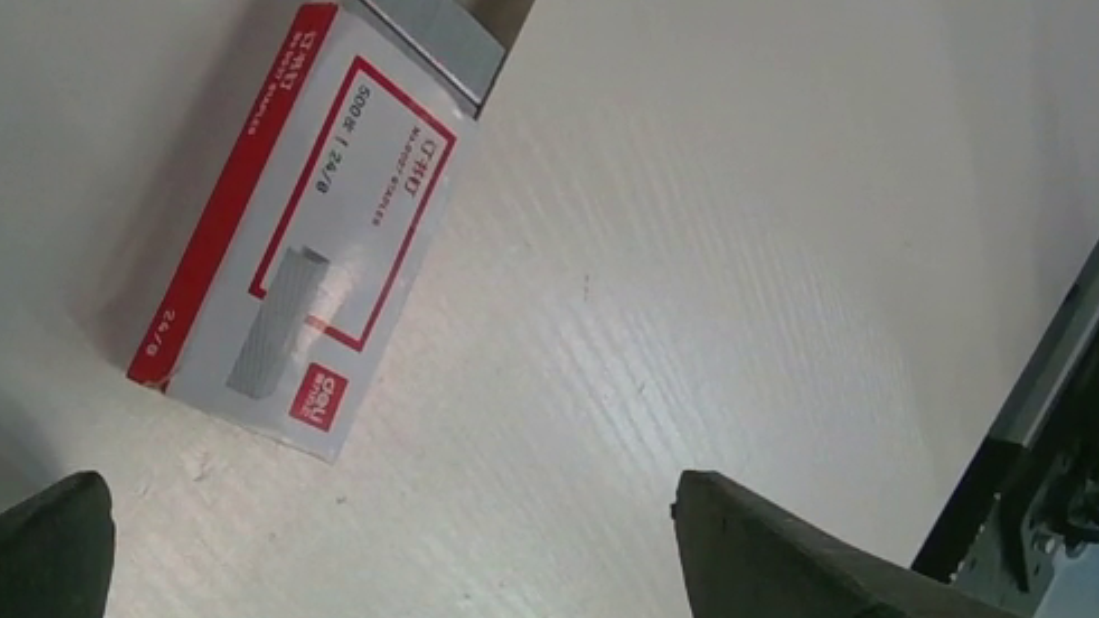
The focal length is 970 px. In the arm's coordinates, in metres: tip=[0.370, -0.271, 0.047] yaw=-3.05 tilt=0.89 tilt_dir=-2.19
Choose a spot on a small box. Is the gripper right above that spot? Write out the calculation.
Small box: pixel (276, 316)
Going straight down, the gripper lands at: (305, 455)
Error right in the image ≈ -0.006 m
Error up in the image ≈ 0.026 m
Image right, in the arm's axes = (cos(yaw), sin(yaw)) = (cos(-3.05), sin(-3.05)) = (-0.996, -0.091)
Image up, in the arm's axes = (-sin(yaw), cos(yaw)) = (0.091, -0.996)
Move = error right × image right + error up × image up = -0.006 × (-0.996, -0.091) + 0.026 × (0.091, -0.996) = (0.008, -0.025) m
Target = tip + move = (0.370, -0.271) + (0.008, -0.025) = (0.378, -0.296) m
Distance to move = √(0.008² + (-0.025)²) = 0.026 m
Lined up (within 0.02 m)? 0.026 ≥ 0.02, so no
